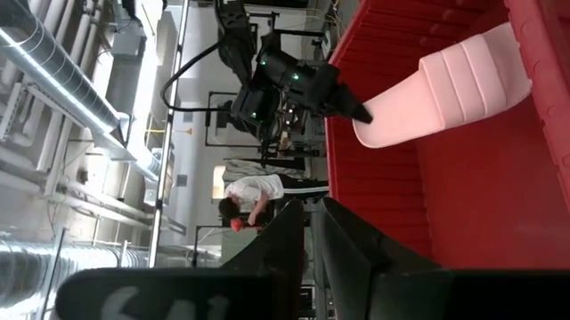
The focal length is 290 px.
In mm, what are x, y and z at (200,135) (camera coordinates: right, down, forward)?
(-1369, -431, 4583)

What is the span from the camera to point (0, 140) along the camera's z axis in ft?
6.554

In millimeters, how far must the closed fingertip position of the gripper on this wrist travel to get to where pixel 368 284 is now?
51

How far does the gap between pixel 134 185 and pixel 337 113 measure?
4412 millimetres

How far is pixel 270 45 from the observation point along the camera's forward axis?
0.460m

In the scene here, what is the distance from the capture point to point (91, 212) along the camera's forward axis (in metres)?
3.260

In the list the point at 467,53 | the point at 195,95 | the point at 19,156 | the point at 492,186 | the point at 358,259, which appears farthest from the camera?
the point at 195,95

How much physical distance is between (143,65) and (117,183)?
5.227 feet

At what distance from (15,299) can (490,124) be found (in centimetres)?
281.5

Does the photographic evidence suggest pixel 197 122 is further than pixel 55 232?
Yes

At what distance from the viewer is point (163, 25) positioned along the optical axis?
4.659 metres

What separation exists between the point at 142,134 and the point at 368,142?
3.602m

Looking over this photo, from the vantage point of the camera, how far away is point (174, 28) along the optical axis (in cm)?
468.7

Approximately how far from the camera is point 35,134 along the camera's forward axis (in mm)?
2337

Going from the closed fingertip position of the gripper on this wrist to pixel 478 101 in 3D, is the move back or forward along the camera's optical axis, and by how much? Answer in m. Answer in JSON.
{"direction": "forward", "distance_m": 0.222}

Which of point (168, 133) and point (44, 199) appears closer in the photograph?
point (44, 199)

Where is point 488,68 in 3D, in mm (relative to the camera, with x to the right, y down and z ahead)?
(228, -106, 322)

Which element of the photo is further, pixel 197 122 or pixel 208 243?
pixel 197 122

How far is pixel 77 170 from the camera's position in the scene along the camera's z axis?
10.367 feet

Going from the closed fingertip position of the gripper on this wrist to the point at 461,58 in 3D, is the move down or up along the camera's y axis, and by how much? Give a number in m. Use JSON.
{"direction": "up", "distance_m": 0.143}

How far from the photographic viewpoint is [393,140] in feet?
1.432

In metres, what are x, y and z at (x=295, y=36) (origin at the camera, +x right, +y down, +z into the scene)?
(0.131, -2.001, 4.532)

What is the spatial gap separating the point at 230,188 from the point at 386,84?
2516mm

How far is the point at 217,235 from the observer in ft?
12.709

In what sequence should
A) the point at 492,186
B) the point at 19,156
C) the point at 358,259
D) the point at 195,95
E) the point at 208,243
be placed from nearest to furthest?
the point at 358,259, the point at 492,186, the point at 19,156, the point at 208,243, the point at 195,95

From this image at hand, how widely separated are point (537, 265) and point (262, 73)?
478mm

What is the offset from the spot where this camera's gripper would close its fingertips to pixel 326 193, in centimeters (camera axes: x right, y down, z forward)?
(44.4, 33.5, 321.2)
